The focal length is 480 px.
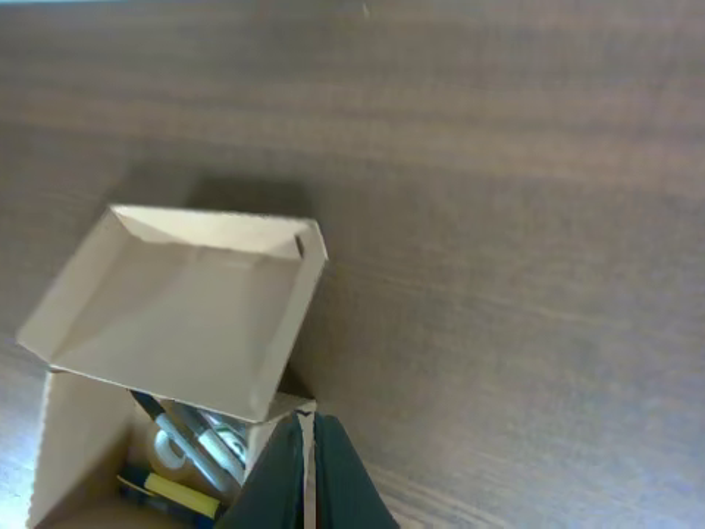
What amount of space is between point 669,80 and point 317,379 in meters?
0.331

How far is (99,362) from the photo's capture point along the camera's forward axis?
345mm

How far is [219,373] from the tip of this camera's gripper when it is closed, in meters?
0.242

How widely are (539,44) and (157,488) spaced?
472 millimetres

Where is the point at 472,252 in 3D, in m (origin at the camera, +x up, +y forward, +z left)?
(0.009, 0.366, -0.088)

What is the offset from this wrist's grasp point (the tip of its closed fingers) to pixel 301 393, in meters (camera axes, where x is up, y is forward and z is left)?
(-0.073, 0.301, 0.034)

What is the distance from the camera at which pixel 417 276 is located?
376mm

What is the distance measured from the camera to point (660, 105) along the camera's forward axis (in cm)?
33.8

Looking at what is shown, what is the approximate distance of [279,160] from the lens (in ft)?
1.386

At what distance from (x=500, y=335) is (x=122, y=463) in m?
0.363

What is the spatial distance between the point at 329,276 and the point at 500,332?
0.138m

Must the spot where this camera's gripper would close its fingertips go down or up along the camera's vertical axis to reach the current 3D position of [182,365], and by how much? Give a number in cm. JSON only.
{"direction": "down", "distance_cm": 3.7}

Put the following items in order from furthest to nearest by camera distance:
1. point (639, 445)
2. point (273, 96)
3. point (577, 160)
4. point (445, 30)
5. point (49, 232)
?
point (49, 232), point (273, 96), point (445, 30), point (577, 160), point (639, 445)

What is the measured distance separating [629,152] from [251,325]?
0.945 ft

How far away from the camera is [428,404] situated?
365 mm

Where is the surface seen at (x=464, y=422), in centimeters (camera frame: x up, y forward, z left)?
(-11.5, 35.6, -8.1)

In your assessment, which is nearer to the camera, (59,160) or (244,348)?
(244,348)

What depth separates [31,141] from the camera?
1.725ft

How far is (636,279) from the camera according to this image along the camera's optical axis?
33.2 centimetres

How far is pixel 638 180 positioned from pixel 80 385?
0.451 meters

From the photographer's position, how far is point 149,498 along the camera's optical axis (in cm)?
41.9

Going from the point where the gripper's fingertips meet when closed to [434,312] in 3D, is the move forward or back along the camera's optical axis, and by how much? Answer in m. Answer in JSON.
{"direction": "forward", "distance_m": 0.276}

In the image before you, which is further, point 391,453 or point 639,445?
point 391,453

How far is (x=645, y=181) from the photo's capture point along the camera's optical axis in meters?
0.337

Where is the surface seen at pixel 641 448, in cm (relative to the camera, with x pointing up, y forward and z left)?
(-11.9, 32.3, -18.5)

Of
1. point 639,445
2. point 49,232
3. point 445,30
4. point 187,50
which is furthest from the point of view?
point 49,232
